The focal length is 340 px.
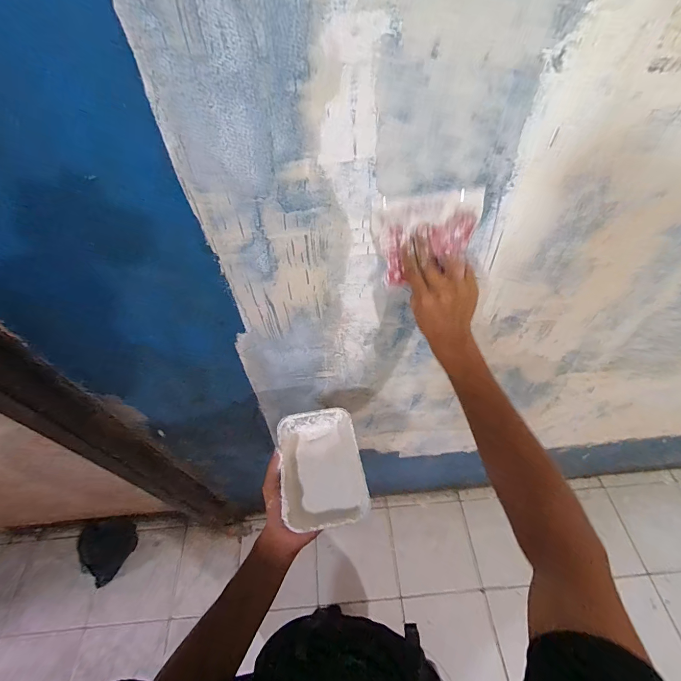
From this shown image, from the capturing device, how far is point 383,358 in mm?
628

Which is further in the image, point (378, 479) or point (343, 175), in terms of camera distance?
point (378, 479)

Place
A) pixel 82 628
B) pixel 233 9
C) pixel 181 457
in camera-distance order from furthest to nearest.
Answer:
pixel 82 628
pixel 181 457
pixel 233 9

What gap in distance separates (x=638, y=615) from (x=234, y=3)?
1939mm

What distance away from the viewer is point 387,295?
1.666 feet

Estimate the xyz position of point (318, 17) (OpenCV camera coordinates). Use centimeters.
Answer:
(-1.6, -24.4, 26.1)

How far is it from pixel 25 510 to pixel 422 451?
1.47 meters

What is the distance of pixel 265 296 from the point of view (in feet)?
1.60

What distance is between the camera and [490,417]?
0.40m

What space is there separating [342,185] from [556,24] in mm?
212

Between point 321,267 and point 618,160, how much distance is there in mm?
346

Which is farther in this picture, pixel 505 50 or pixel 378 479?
pixel 378 479

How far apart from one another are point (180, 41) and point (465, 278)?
0.34m

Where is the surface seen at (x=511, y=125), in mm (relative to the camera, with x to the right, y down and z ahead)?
(166, -208, 335)

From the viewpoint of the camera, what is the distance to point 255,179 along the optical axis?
35.4cm

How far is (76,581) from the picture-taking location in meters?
1.40

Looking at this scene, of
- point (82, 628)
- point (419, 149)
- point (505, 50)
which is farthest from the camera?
point (82, 628)

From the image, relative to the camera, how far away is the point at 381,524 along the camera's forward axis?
1419 mm

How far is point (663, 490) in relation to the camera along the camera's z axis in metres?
1.38

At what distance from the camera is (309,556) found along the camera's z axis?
1.37m

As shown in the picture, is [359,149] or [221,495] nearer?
[359,149]

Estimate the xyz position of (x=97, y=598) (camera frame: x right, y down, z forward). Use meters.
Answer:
(-0.960, 1.018, 1.364)

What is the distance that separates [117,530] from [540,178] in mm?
1840
